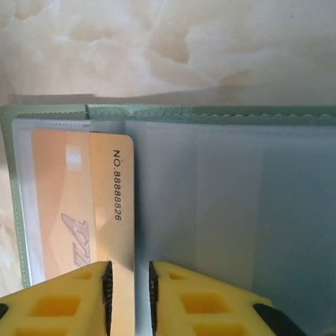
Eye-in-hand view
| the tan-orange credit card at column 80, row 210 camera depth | 10 cm |
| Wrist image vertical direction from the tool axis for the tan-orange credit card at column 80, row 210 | up |
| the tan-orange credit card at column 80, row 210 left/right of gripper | left |
